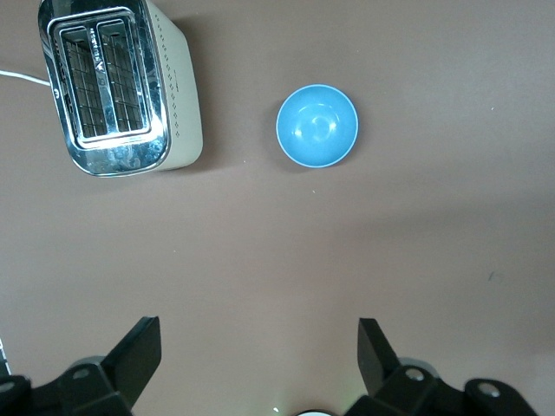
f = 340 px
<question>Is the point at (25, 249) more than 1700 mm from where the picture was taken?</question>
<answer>no</answer>
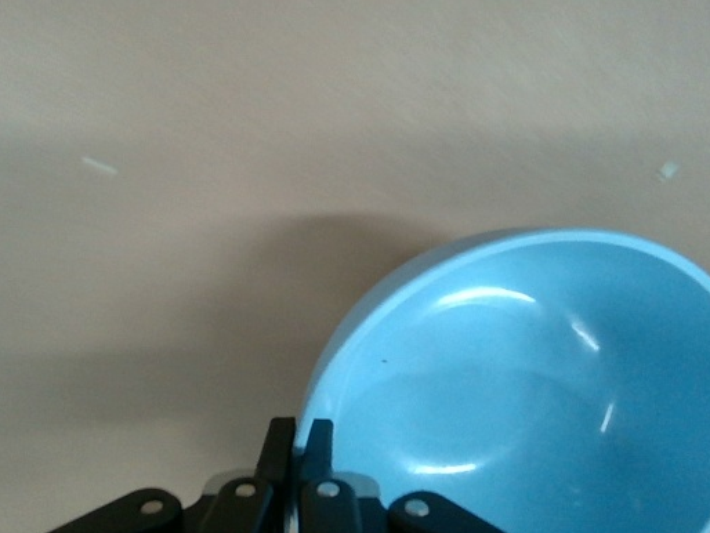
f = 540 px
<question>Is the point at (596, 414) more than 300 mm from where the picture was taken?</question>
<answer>no</answer>
